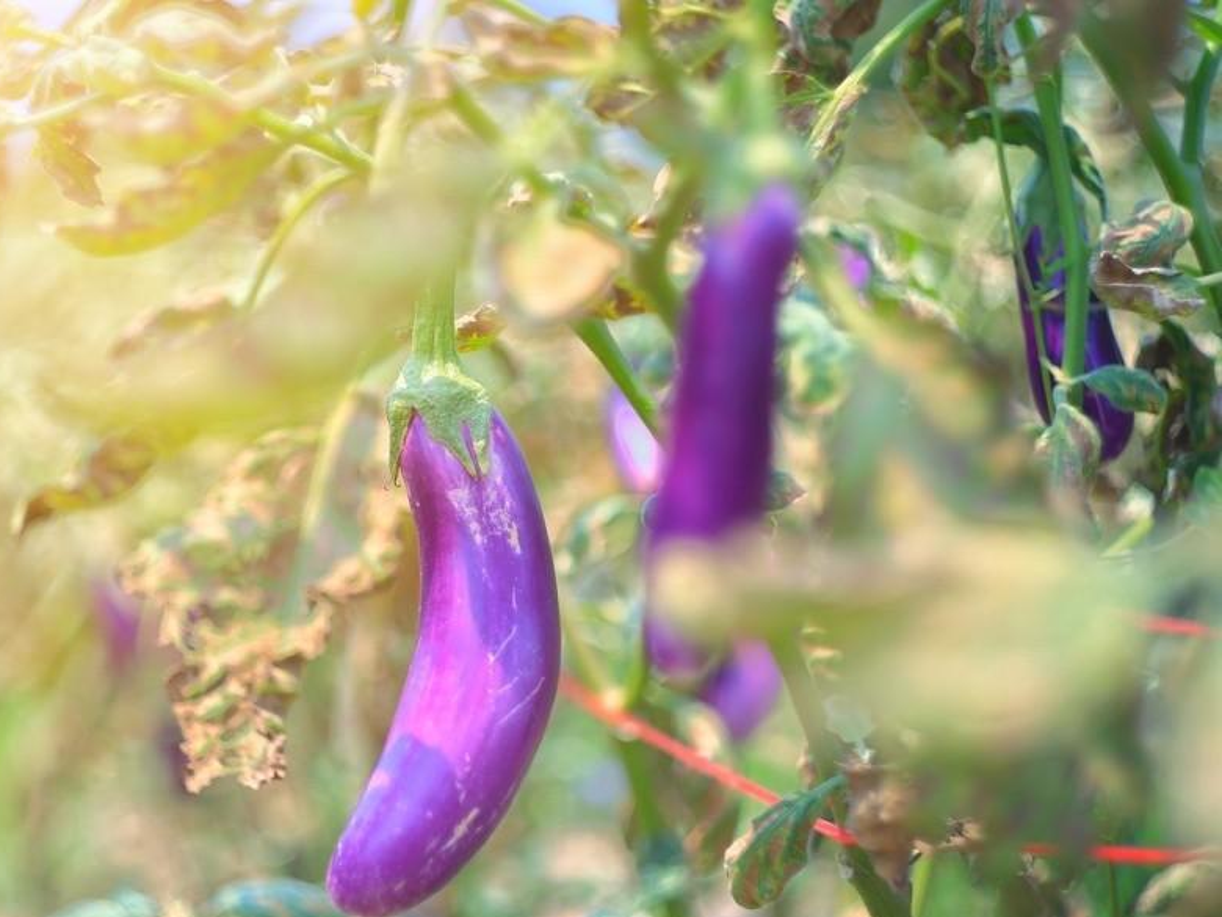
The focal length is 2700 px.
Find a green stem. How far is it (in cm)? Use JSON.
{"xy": [1066, 213], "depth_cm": 106.8}
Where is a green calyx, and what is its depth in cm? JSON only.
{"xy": [439, 387], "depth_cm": 95.0}
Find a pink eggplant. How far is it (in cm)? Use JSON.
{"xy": [458, 677], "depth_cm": 91.1}
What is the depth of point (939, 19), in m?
1.109
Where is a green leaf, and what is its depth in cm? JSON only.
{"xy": [174, 201], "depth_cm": 85.6}
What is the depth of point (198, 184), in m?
0.860
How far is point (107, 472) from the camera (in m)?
1.174
